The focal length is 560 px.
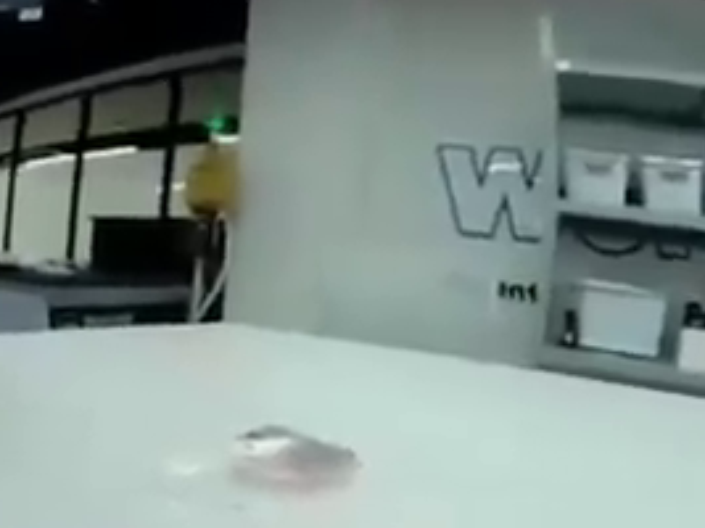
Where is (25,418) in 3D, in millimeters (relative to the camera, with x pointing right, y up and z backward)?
(-247, -118, -362)

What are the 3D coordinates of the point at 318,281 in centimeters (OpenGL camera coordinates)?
(-18.1, -9.2, -297.4)

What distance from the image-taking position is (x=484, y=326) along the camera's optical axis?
103.54 inches

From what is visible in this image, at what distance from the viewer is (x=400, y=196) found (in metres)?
2.919

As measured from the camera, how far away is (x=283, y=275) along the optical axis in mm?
3022

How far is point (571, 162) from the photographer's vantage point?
7.296ft

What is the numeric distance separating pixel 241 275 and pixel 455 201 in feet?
4.066

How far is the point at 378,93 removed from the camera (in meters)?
2.982

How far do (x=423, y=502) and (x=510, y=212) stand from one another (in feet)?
8.457

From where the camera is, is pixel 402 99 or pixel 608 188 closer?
pixel 608 188

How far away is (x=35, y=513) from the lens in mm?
223

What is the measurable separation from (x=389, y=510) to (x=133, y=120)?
4.450 meters

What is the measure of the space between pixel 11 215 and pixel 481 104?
407.7cm

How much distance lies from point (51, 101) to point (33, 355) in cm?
467.8

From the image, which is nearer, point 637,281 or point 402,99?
point 637,281

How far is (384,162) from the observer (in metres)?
2.948

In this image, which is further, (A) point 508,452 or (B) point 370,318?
(B) point 370,318

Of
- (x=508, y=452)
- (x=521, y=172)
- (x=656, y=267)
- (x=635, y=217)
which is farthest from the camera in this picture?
(x=521, y=172)

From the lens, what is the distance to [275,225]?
3050mm

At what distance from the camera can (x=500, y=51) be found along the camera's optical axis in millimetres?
2823

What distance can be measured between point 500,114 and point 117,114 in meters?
3.069

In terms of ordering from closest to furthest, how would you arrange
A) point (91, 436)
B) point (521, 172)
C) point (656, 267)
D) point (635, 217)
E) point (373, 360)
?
point (91, 436), point (373, 360), point (635, 217), point (656, 267), point (521, 172)

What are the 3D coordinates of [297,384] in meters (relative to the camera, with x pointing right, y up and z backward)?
(-0.064, -0.143, -0.654)
